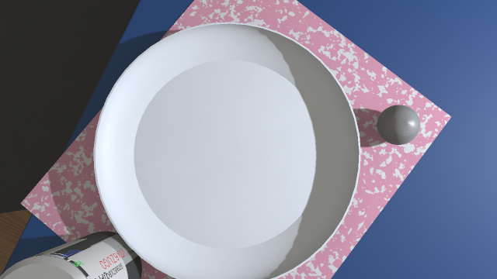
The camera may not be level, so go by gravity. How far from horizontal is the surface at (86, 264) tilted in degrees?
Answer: 90
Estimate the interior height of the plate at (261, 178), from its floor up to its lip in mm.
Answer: 23
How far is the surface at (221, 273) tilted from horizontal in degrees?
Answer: 40
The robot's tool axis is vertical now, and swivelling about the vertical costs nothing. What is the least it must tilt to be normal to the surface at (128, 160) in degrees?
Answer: 25
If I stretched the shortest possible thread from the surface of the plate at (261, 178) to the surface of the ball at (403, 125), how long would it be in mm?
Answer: 24
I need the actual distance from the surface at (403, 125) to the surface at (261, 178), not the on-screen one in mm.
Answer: 140
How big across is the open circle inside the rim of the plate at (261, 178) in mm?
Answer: 243
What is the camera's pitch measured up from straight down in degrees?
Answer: 6
